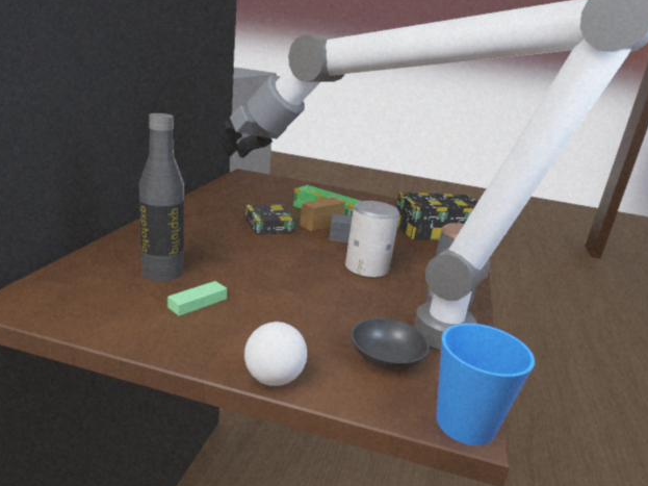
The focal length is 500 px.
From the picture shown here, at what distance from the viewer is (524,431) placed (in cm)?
182.3

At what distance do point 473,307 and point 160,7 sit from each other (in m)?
0.759

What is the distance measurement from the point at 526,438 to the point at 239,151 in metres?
1.553

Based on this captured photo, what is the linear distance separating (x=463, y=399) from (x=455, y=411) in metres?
0.021

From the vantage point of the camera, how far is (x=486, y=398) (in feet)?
1.509

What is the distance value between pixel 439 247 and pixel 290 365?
311mm

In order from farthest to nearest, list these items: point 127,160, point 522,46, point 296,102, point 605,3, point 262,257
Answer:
point 127,160 > point 262,257 > point 296,102 > point 522,46 > point 605,3

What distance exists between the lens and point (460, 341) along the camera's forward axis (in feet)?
1.720

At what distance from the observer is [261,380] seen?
520 mm

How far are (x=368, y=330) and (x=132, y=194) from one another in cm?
55.8

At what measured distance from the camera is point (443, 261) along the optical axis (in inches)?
23.92

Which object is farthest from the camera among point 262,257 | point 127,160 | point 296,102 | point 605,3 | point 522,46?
point 127,160

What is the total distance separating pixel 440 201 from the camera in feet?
3.363

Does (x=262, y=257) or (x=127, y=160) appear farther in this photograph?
(x=127, y=160)

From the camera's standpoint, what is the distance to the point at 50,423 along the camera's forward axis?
849mm

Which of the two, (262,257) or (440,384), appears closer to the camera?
(440,384)

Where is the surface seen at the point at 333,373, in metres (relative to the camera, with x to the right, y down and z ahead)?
(0.011, 0.149, 0.574)

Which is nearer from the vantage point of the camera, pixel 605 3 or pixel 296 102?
pixel 605 3

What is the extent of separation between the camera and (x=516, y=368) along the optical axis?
1.639ft

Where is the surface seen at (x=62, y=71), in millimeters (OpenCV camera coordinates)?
(-374, -246, 721)

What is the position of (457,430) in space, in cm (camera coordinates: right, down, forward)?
(13.1, 18.4, 49.1)

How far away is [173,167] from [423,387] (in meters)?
0.431

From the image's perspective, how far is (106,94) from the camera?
2.693 feet
